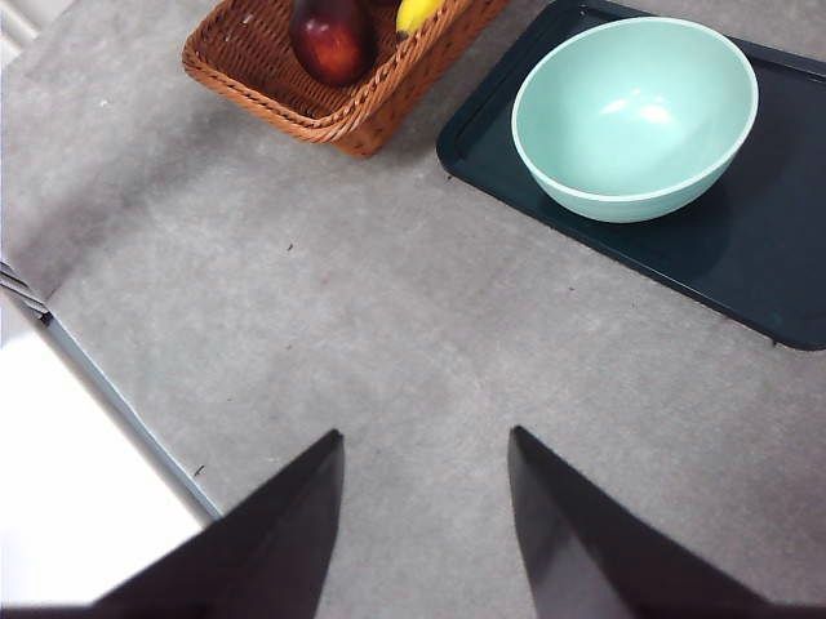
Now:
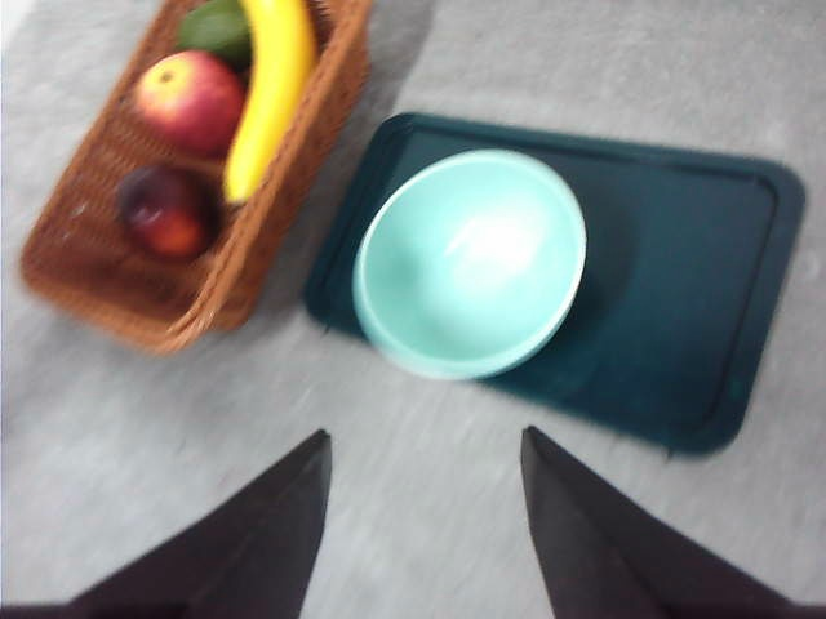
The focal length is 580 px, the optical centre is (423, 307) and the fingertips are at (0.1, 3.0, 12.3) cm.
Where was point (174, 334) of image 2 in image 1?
[320, 128]
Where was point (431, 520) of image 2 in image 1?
[517, 351]
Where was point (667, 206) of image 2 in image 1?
out of view
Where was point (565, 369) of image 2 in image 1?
[691, 247]
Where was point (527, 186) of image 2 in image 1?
[711, 53]
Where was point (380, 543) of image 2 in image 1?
[461, 362]
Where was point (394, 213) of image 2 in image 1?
[561, 59]
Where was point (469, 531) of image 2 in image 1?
[553, 367]
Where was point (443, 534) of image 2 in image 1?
[526, 364]
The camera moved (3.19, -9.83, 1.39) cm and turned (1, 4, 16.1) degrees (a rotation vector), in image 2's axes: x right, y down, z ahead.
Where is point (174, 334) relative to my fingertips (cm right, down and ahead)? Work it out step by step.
Same point in image 1: (320, 128)
Lens distortion: small
Corrected for the turn = (320, 128) rotated by (-1, -4, -16.1) degrees = (234, 177)
Disparity in y = 177 − 334 = -157 px
Pixels from centre = 177 − 307 = -130 px
Depth = (focal length × move down − pixels from centre × move ahead) / disparity = (580 × (-9.83) − (-130) × 1.39) / (-157) = (-5701.4 − (-180.7)) / (-157) = -5520.7 / (-157) = 35.2 cm
Right of the camera = (x − centre x) × depth / focal length = (174 − 423) × 35.2 / 580 = -15.1 cm
Down from the camera = (y − centre y) × depth / focal length = (334 − 307) × 35.2 / 580 = 1.6 cm
Offset = (right, down, depth) − fingertips = (-15.1, 1.6, 35.2) − (0.1, 3.0, 12.3) = (-15.2, -1.4, 22.9) cm
If I closed now, would that point be between the fingertips? no
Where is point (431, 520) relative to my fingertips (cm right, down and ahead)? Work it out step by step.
Same point in image 1: (517, 351)
Lens distortion: small
Corrected for the turn = (517, 351) rotated by (-1, -4, -16.1) degrees = (486, 339)
Disparity in y = 339 − 520 = -181 px
Pixels from centre = 339 − 307 = 32 px
Depth = (focal length × move down − pixels from centre × move ahead) / disparity = (580 × (-9.83) − 32 × 1.39) / (-181) = (-5701.4 − 44.48) / (-181) = -5745.88 / (-181) = 31.7 cm
Right of the camera = (x − centre x) × depth / focal length = (431 − 423) × 31.7 / 580 = 0.4 cm
Down from the camera = (y − centre y) × depth / focal length = (520 − 307) × 31.7 / 580 = 11.6 cm
Offset = (right, down, depth) − fingertips = (0.4, 11.6, 31.7) − (0.1, 3.0, 12.3) = (0.3, 8.6, 19.4) cm
If I closed now, would that point be between the fingertips? no
